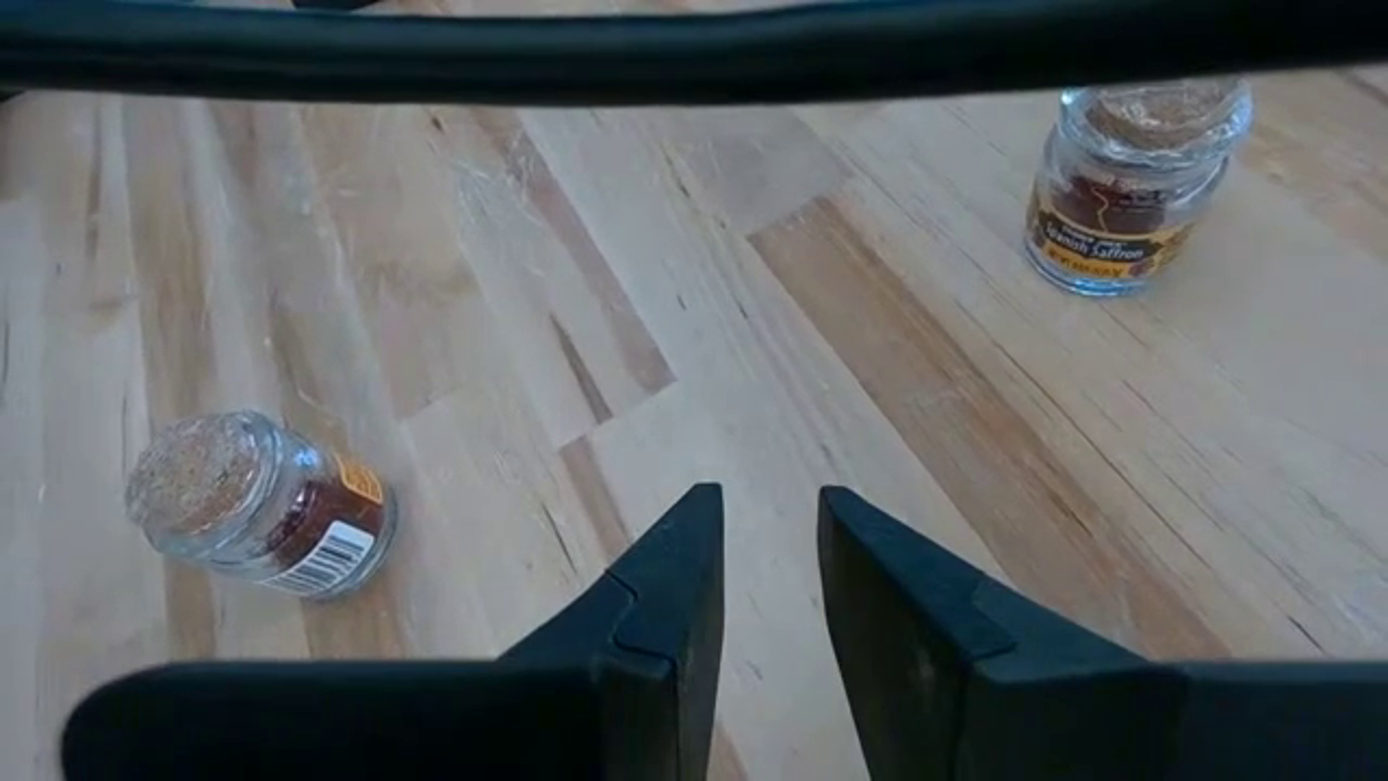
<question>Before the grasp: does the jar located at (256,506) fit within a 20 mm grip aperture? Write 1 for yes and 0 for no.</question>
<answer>0</answer>
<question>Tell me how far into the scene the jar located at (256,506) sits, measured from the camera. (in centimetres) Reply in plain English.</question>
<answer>Measured from the camera, the jar located at (256,506) is 17.2 cm away.</answer>
